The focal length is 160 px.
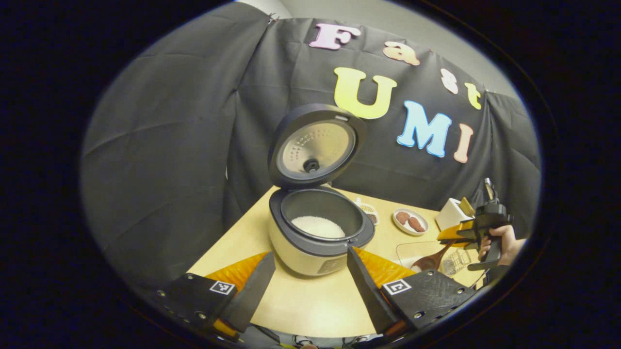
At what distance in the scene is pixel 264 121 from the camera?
795 mm

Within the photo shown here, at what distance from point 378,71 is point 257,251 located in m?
1.09

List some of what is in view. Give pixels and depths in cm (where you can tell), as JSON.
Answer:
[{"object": "rice cooker", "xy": [318, 237], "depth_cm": 28.3}, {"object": "wooden table", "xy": [310, 305]}, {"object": "clear tray", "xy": [412, 252]}]

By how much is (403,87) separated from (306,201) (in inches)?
34.87

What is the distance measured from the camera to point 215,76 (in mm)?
498

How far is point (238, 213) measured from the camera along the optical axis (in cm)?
101.4

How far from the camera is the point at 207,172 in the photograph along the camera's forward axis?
2.227 ft

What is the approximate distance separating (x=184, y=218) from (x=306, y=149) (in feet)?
2.38

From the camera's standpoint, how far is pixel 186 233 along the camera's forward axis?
56.4cm

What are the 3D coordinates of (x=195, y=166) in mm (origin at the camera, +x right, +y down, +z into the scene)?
(-564, -70, 598)

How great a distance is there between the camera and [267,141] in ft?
2.78

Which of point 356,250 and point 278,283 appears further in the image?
point 278,283

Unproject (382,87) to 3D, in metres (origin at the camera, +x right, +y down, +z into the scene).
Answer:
(0.391, -0.574, 0.644)

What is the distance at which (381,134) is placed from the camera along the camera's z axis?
2.525 ft

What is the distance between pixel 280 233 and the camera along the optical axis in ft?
0.98

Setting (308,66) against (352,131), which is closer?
(352,131)

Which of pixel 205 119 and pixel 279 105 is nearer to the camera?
pixel 205 119

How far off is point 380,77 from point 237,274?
1.00m
